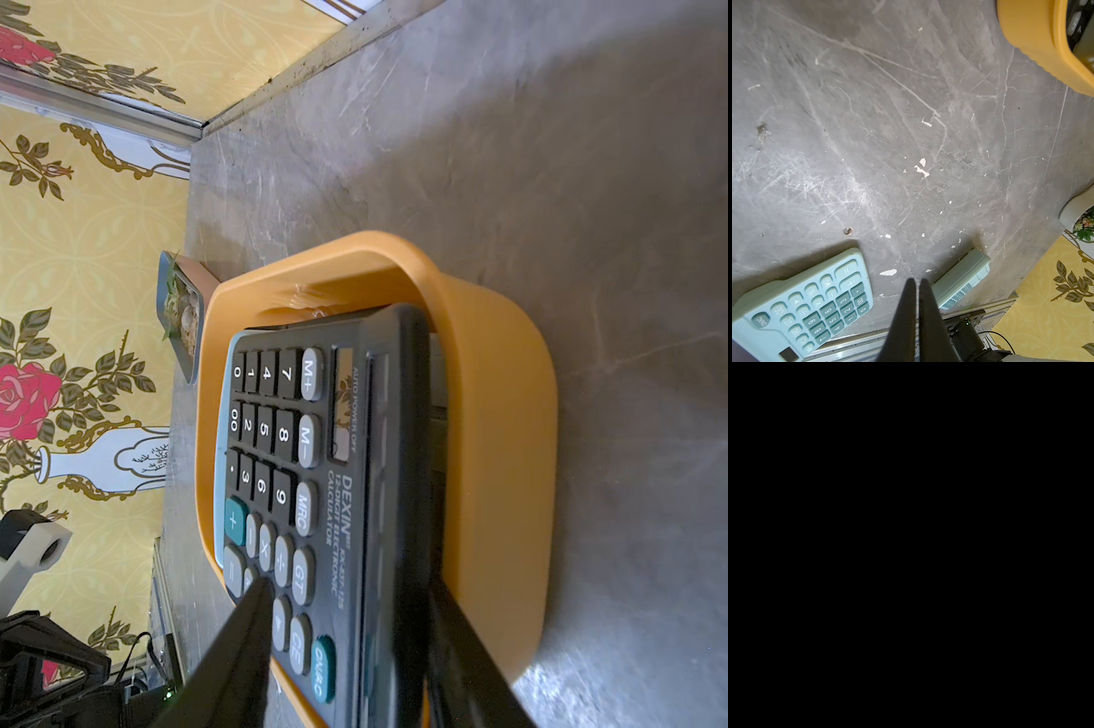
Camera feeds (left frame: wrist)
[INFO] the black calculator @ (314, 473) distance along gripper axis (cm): 3
